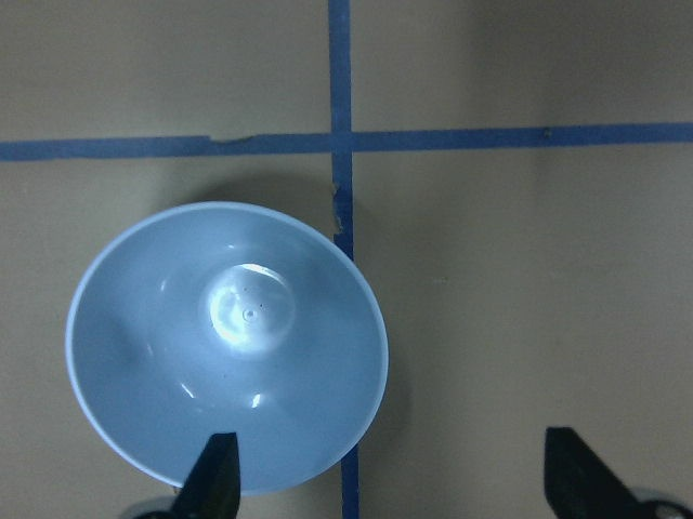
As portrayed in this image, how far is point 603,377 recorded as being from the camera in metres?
0.30

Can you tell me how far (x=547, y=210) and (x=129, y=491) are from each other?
304mm

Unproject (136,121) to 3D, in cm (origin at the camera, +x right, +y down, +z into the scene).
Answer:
(-11.2, -7.0, 25.9)

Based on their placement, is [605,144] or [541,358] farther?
[541,358]

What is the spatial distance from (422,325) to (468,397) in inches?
2.17

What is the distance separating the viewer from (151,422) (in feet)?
0.80

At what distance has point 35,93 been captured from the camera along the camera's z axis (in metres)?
0.25

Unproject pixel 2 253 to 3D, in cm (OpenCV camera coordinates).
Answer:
(-19.2, -0.2, 27.4)

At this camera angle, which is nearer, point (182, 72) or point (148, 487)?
point (182, 72)

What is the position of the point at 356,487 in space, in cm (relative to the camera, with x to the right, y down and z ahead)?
(0.1, 14.2, 31.3)

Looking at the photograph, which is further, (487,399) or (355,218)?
(487,399)

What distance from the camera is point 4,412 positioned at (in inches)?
11.81

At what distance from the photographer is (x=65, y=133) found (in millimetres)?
259

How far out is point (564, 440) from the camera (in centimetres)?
13.2

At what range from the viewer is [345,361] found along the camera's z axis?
0.26 metres

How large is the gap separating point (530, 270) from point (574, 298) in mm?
32

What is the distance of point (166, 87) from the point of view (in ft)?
0.84

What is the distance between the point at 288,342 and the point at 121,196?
0.12 m

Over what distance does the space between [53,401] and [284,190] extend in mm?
188

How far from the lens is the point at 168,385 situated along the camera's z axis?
0.26m

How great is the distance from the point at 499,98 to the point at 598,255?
104 mm
